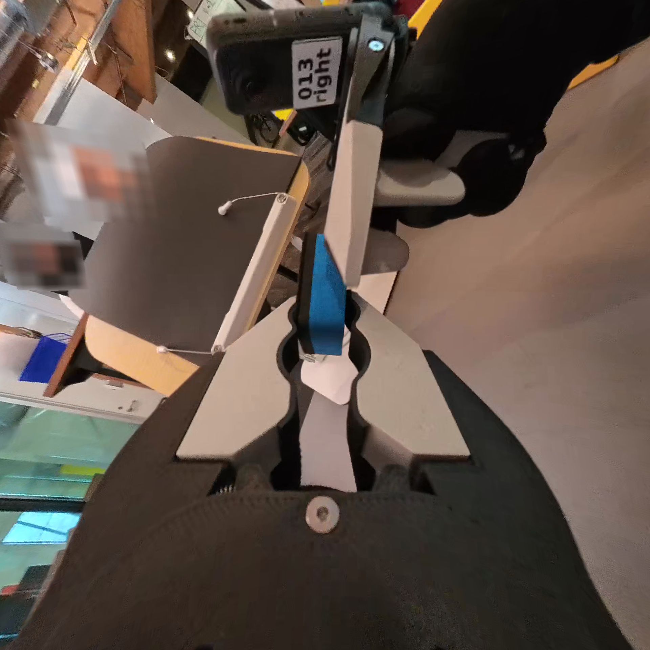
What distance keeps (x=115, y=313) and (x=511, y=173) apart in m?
0.44

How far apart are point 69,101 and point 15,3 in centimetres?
161.2

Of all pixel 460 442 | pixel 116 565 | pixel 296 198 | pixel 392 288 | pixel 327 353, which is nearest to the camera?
pixel 116 565

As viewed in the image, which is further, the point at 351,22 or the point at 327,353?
the point at 351,22

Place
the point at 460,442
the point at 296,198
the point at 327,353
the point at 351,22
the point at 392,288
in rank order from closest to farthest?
the point at 460,442 → the point at 327,353 → the point at 351,22 → the point at 296,198 → the point at 392,288

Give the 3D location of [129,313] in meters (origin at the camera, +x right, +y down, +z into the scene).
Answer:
(-0.258, -0.015, 0.360)

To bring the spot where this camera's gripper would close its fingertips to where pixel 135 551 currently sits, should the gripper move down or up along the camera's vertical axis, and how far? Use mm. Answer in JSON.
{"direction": "down", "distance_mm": 53}

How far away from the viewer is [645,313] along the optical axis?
0.545ft

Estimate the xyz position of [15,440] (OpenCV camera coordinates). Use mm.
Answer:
(-4166, 1557, 3673)

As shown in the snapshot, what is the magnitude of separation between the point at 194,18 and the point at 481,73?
130.1 centimetres

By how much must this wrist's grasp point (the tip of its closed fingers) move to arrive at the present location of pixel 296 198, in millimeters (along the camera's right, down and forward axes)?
(-35, -141, 186)

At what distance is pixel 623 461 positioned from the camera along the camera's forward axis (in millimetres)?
153

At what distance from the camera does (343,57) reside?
16.7 centimetres

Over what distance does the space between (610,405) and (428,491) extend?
18.4 cm

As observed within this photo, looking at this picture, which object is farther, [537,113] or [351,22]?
[351,22]

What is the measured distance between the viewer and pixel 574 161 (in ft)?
0.77

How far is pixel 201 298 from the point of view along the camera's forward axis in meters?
0.34

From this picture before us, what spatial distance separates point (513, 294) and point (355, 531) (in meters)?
0.25

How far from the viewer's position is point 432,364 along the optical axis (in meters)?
0.09

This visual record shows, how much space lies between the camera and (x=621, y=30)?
12.8 centimetres

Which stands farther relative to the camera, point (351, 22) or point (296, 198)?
point (296, 198)

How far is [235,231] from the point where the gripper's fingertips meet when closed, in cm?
24.5

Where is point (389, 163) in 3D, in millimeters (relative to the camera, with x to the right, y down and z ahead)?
(29, -73, 122)

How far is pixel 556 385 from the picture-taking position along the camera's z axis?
189 mm

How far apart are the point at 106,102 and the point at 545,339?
5.35 meters

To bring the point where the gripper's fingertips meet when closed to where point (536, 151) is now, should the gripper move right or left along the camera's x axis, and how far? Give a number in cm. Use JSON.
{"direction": "right", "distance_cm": 11.1}

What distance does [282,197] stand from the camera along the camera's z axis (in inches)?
12.56
